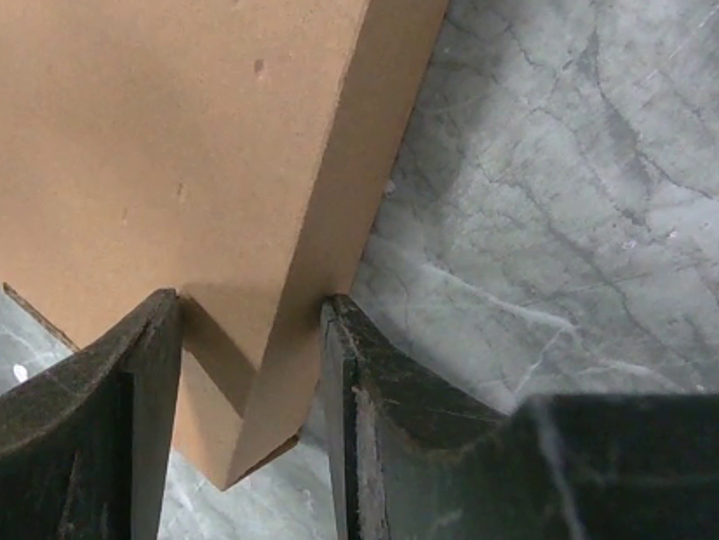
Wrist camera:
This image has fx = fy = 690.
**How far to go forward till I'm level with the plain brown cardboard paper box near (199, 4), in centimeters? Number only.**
3.1

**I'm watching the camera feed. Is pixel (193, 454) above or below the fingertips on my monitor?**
below

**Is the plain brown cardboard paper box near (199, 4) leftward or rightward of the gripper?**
left

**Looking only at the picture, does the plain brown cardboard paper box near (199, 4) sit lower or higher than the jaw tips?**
higher

